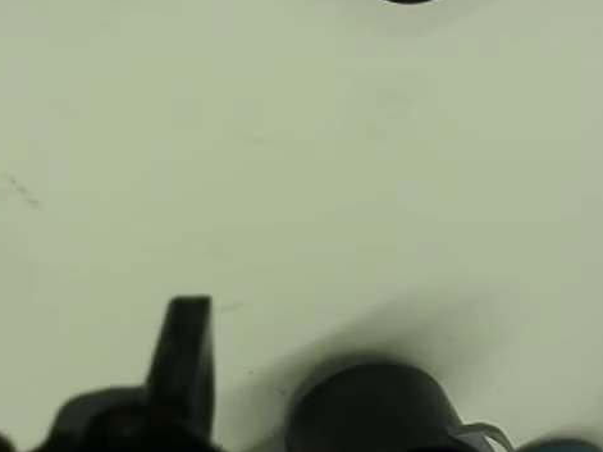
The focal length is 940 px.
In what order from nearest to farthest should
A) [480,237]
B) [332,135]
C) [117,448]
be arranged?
[117,448]
[332,135]
[480,237]

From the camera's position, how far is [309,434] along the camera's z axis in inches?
22.17

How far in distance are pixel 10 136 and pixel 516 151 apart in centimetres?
28.2

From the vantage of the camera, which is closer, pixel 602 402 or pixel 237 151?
pixel 237 151

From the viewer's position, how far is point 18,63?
43.9 centimetres

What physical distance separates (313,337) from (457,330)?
0.321 ft

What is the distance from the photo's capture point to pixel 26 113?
453mm

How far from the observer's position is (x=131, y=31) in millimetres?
447

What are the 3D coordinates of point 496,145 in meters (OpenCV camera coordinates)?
(0.111, -0.046, 0.540)

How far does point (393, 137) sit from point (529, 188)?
0.329 ft

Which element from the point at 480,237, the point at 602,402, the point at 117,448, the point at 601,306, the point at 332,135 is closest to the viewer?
the point at 117,448

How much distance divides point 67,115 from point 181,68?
0.199 feet

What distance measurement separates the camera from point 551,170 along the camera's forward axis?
0.560 meters

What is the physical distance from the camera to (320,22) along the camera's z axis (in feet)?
1.549

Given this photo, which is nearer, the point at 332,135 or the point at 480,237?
the point at 332,135

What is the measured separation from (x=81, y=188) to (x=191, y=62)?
8.8 centimetres

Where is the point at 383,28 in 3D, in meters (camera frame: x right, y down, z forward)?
(0.042, -0.102, 0.483)

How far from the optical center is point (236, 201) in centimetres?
51.2

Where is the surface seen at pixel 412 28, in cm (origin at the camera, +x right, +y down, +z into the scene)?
(5.8, -10.3, 48.8)

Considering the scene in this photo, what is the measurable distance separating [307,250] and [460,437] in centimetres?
13.6

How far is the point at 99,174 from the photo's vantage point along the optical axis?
48.1 centimetres

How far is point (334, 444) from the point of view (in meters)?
0.541
